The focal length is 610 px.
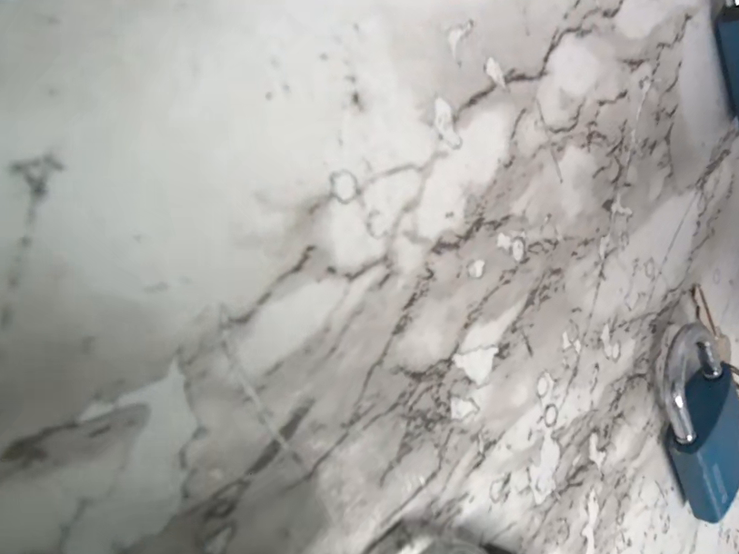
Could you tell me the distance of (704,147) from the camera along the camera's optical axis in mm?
194

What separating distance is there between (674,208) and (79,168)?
0.543ft

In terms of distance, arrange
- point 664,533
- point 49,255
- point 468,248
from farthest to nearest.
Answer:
1. point 664,533
2. point 468,248
3. point 49,255

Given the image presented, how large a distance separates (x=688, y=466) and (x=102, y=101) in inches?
7.02

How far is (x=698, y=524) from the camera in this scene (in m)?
0.203

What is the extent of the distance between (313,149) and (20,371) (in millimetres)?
48

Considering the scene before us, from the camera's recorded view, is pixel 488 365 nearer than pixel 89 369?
No

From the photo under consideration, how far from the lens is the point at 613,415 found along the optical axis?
16.2 cm

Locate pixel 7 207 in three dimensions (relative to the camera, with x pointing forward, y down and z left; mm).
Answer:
(78, -7, 39)

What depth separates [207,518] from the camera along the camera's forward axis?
0.093 meters

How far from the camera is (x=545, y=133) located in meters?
0.138

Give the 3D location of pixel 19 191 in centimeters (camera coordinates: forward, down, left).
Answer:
(7.8, -0.9, 3.8)

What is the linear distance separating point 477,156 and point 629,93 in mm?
68

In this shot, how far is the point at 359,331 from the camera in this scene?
108mm

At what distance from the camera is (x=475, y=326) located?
12.6 cm

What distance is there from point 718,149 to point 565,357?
0.113m

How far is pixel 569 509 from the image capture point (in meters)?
0.151

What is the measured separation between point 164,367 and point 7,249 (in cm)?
2.2

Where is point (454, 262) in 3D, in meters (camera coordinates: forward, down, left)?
(0.121, -0.003, -0.018)

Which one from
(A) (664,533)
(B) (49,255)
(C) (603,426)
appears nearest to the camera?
(B) (49,255)

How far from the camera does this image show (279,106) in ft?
0.319

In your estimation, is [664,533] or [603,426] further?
[664,533]

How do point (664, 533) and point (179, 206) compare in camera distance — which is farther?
point (664, 533)
